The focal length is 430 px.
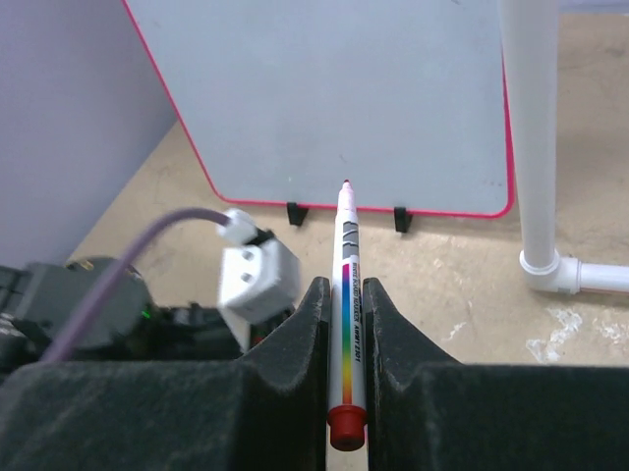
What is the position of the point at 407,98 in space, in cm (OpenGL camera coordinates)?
(8.9, 13.0, -40.0)

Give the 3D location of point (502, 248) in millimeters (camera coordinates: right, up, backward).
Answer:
(199, -14, -434)

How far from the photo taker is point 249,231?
286mm

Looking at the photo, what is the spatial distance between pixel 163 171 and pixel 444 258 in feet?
1.811

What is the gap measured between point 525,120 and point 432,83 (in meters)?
0.168

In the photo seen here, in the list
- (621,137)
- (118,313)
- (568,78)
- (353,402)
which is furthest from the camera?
(568,78)

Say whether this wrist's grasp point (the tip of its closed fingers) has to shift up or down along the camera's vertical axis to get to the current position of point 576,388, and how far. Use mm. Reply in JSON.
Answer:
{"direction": "up", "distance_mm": 16}

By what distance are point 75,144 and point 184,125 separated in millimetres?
302

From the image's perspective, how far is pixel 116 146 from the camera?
817 millimetres

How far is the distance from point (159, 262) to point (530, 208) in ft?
1.787

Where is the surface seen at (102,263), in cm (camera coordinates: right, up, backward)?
(-12.6, -1.7, -26.6)

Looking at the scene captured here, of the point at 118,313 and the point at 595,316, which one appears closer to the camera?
the point at 118,313

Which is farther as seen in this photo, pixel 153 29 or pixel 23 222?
pixel 23 222

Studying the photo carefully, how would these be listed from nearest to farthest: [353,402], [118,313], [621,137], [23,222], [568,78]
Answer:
1. [353,402]
2. [118,313]
3. [621,137]
4. [568,78]
5. [23,222]

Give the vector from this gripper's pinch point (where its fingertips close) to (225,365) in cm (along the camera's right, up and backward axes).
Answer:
(-1.9, 1.7, 11.1)

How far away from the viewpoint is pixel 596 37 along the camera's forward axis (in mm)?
512

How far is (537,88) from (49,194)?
2.595 ft

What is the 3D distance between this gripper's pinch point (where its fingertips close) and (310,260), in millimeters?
395

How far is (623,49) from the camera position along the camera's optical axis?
486 millimetres

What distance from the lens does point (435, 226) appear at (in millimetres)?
484

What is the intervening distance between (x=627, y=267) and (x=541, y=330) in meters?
0.092

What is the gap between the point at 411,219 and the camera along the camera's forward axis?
49.2 cm

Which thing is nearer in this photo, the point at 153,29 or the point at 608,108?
the point at 608,108

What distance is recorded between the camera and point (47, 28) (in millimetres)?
698

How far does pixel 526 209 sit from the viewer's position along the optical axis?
0.981ft

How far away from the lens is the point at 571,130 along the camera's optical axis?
46.4 centimetres

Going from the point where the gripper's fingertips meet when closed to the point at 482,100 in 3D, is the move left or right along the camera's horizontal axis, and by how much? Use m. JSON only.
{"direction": "right", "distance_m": 0.136}
